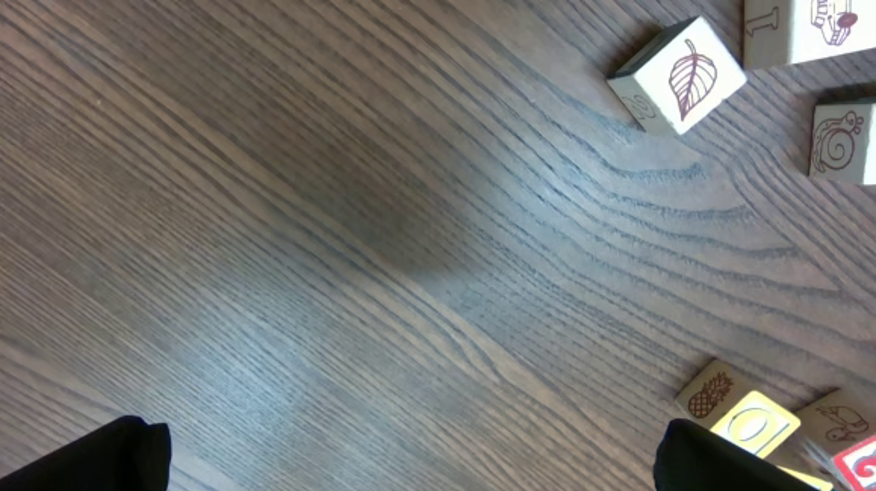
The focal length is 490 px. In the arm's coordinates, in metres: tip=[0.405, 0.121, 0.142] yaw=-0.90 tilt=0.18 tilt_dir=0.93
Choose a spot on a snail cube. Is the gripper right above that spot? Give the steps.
Snail cube: pixel (843, 142)
Going straight down, the gripper lands at: (406, 260)
Gap right in the image ≈ 0.170 m
Gap up in the image ≈ 0.059 m
Image right, in the arm's axes = (cos(yaw), sin(yaw)) = (cos(-0.90), sin(-0.90)) = (0.622, -0.783)
Image up, in the arm's axes = (-sin(yaw), cos(yaw)) = (0.783, 0.622)
Move = gap right × image right + gap up × image up = 0.170 × (0.622, -0.783) + 0.059 × (0.783, 0.622) = (0.152, -0.096) m
Goal = tip + move = (0.405, 0.121) + (0.152, -0.096) = (0.557, 0.025) m
Distance to move = √(0.152² + (-0.096)²) = 0.180 m
Lined up (within 0.02 m)? 0.180 ≥ 0.02, so no
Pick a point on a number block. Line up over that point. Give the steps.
Number block: pixel (719, 399)
Going straight down, the gripper lands at: (406, 260)
Gap right in the image ≈ 0.145 m
Gap up in the image ≈ -0.057 m
Image right, in the arm's axes = (cos(yaw), sin(yaw)) = (cos(-0.90), sin(-0.90)) = (0.622, -0.783)
Image up, in the arm's axes = (-sin(yaw), cos(yaw)) = (0.783, 0.622)
Move = gap right × image right + gap up × image up = 0.145 × (0.622, -0.783) + (-0.057) × (0.783, 0.622) = (0.046, -0.149) m
Goal = tip + move = (0.405, 0.121) + (0.046, -0.149) = (0.451, -0.028) m
Distance to move = √(0.046² + (-0.149)²) = 0.156 m
Lined up already (within 0.02 m)? 0.156 ≥ 0.02, so no
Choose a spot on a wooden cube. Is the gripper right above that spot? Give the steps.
Wooden cube: pixel (672, 83)
Going straight down, the gripper lands at: (406, 260)
Gap right in the image ≈ 0.096 m
Gap up in the image ≈ 0.078 m
Image right, in the arm's axes = (cos(yaw), sin(yaw)) = (cos(-0.90), sin(-0.90)) = (0.622, -0.783)
Image up, in the arm's axes = (-sin(yaw), cos(yaw)) = (0.783, 0.622)
Move = gap right × image right + gap up × image up = 0.096 × (0.622, -0.783) + 0.078 × (0.783, 0.622) = (0.121, -0.027) m
Goal = tip + move = (0.405, 0.121) + (0.121, -0.027) = (0.526, 0.094) m
Distance to move = √(0.121² + (-0.027)²) = 0.124 m
Lined up (within 0.02 m)? 0.124 ≥ 0.02, so no
